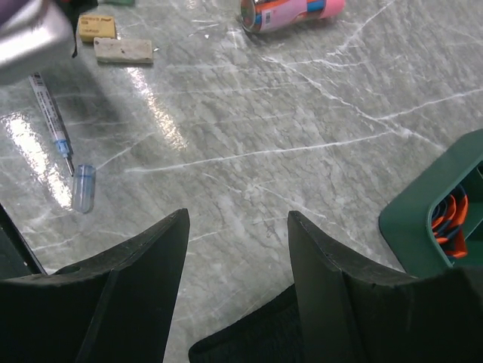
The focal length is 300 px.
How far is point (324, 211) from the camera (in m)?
0.35
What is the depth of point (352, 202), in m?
0.36
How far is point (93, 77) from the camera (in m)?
0.29
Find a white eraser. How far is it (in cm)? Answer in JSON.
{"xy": [111, 51], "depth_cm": 29.0}
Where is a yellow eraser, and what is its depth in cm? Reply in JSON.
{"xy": [94, 26], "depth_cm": 28.7}
